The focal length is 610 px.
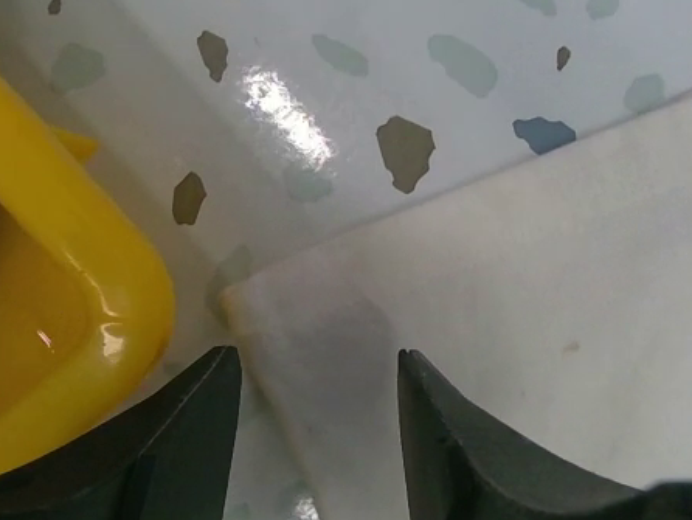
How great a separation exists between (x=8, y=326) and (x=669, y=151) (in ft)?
0.59

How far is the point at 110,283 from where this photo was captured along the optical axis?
0.10 meters

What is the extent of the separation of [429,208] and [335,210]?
0.03m

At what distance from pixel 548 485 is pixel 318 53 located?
123 mm

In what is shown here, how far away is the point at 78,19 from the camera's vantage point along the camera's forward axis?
157 millimetres

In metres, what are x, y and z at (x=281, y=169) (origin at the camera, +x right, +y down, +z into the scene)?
(-0.017, -0.024, 0.160)

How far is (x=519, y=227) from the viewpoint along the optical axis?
0.16 metres

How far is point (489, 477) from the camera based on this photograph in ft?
0.24

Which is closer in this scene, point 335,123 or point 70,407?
point 70,407

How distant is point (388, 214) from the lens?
0.16 metres

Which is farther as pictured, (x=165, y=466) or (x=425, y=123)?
(x=425, y=123)

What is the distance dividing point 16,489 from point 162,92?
0.11 metres

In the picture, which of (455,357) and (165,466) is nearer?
(165,466)

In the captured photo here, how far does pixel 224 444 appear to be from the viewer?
0.13 metres

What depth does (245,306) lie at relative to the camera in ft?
0.53

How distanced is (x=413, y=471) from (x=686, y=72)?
128 mm

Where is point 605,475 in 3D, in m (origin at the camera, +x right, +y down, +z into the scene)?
(0.073, 0.060, 0.167)

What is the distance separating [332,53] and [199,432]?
102 millimetres

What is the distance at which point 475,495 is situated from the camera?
0.07 metres

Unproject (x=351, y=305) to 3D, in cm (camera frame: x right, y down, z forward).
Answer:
(0.1, 1.2, 16.3)

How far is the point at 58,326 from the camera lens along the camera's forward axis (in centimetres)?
15.8
